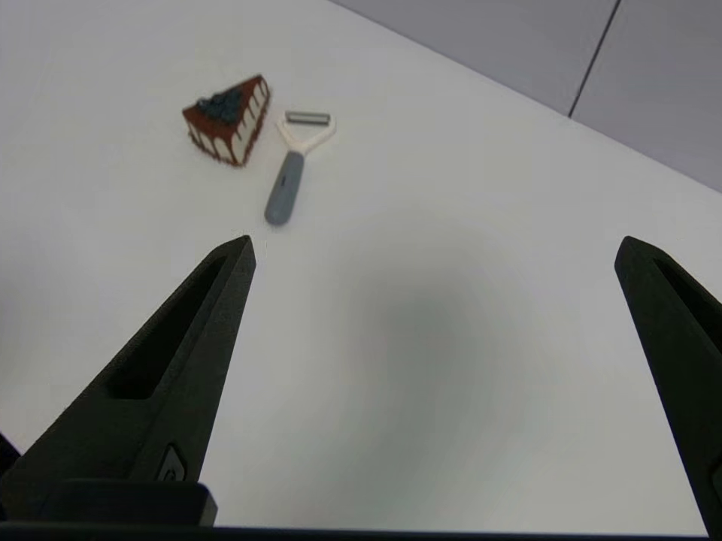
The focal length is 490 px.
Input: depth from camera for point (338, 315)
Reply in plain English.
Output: Maybe 39cm.
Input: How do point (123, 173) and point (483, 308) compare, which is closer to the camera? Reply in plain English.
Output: That's point (483, 308).
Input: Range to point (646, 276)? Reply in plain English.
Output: Roughly 11cm.
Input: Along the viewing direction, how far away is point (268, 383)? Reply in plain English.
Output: About 37cm from the camera.
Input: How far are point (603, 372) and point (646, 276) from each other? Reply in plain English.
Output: Around 28cm.
